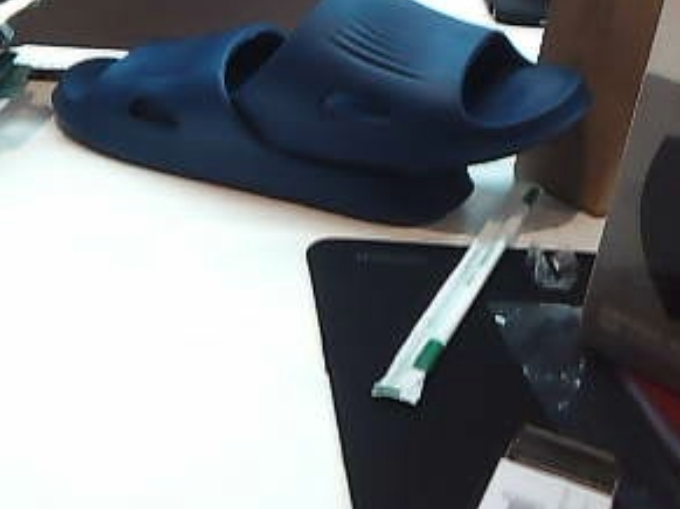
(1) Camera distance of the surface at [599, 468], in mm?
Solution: 390mm
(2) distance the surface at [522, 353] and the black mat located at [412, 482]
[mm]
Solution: 104mm
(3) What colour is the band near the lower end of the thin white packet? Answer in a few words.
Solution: Green
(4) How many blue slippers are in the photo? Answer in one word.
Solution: Two
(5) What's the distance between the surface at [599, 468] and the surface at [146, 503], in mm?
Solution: 157mm
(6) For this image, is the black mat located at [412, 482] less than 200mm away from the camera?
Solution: no
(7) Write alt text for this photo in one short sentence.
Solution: Blue slides rest on a white table behind a black mat and a slim white packet.
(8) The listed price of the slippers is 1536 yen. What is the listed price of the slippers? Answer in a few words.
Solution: 1536 yen
